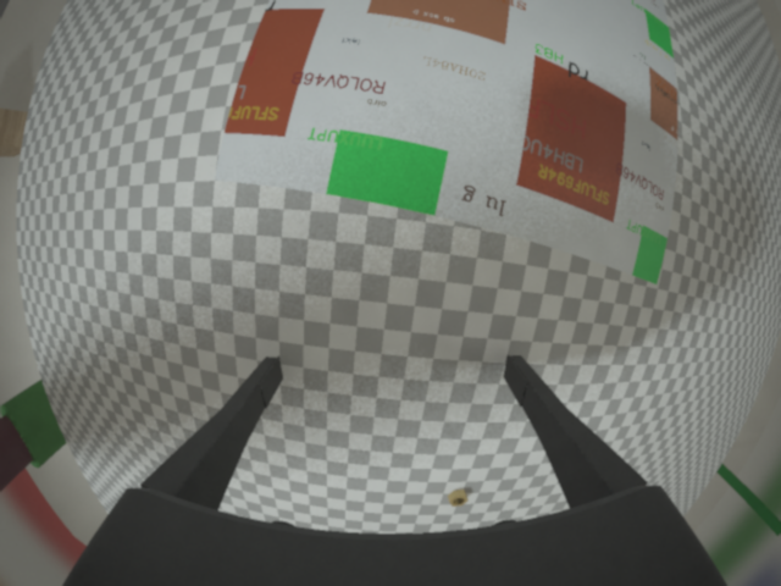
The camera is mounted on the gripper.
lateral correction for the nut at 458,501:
Right 37 mm
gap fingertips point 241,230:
81 mm
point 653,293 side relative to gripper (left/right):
Right
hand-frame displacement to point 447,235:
Right 20 mm, up 52 mm, forward 7 mm
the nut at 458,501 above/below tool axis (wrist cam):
Down 88 mm
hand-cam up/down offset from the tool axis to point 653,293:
Up 29 mm
